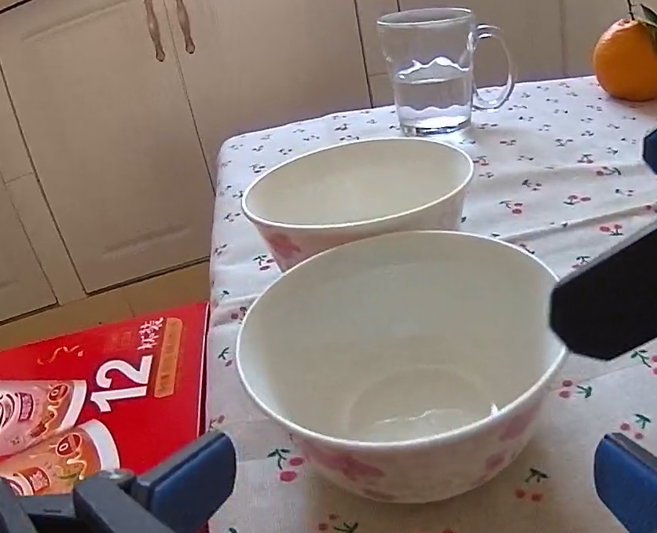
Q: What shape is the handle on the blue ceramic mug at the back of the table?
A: The mug is clear glass, with a curved handle.
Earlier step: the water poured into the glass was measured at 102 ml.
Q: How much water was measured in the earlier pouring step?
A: The water was measured at 102 ml.
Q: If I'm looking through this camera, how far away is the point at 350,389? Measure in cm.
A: 21.8 centimetres
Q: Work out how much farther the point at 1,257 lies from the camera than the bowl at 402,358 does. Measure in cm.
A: 100.9 centimetres
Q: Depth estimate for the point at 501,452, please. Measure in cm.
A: 15.7 centimetres
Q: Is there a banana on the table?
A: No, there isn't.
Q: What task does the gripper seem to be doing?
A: Probably handling or stacking the bowls.
